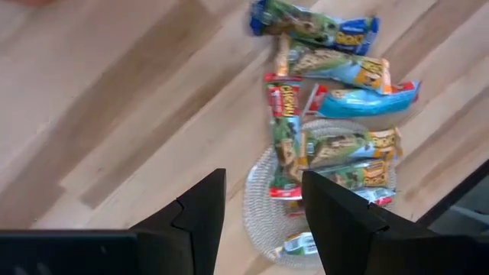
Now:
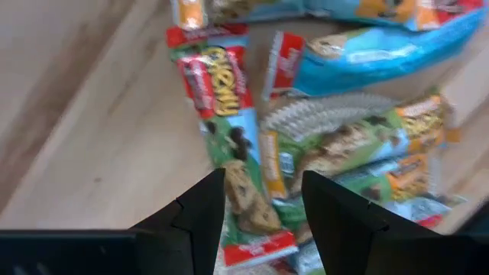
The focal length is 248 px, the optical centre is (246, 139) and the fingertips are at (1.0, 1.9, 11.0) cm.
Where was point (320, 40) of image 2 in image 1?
[335, 91]
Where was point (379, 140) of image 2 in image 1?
[359, 144]
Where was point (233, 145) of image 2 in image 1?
[288, 130]
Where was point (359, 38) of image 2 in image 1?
[353, 93]
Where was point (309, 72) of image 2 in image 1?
[327, 104]
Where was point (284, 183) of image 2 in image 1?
[307, 159]
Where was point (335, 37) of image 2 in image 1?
[342, 90]
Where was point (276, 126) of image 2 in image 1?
[306, 130]
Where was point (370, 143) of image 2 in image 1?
[354, 145]
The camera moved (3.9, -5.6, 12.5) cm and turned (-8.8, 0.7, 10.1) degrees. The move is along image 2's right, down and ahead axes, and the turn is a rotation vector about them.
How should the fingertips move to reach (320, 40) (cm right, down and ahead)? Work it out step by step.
Same point in image 1: (335, 91)
Lens distortion: small
Corrected for the turn = (335, 91) rotated by (8.8, -0.7, -10.1) degrees = (322, 35)
Parallax in y = 35 - 40 = -5 px, too small to triangulate
Depth ~ 12.1 cm
Right of the camera = (x - centre x) * depth / focal length = (320 - 246) * 12.1 / 248 = 3.6 cm
Down from the camera = (y - centre y) * depth / focal length = (40 - 139) * 12.1 / 248 = -4.8 cm
From the fingertips = (right, down, depth) - fingertips = (3.6, -4.8, 12.1) - (1.0, 1.9, 11.0) = (2.6, -6.7, 1.1) cm
If I closed now, would that point be between the fingertips? no
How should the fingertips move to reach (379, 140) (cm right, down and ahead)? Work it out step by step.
Same point in image 1: (359, 144)
Lens distortion: small
Corrected for the turn = (359, 144) rotated by (8.8, -0.7, -10.1) degrees = (353, 86)
Parallax in y = 86 - 140 = -54 px
Pixels from centre = 86 - 139 = -53 px
Depth = (focal length * move down - pixels from centre * move ahead) / parallax = (248 * (-5.6) - (-53) * 12.5) / (-54) = (-1388.8 - (-662.5)) / (-54) = -726.3 / (-54) = 13.4 cm
Right of the camera = (x - centre x) * depth / focal length = (379 - 246) * 13.4 / 248 = 7.2 cm
Down from the camera = (y - centre y) * depth / focal length = (140 - 139) * 13.4 / 248 = 0.1 cm
From the fingertips = (right, down, depth) - fingertips = (7.2, 0.1, 13.4) - (1.0, 1.9, 11.0) = (6.2, -1.8, 2.4) cm
If I closed now, would that point be between the fingertips? no
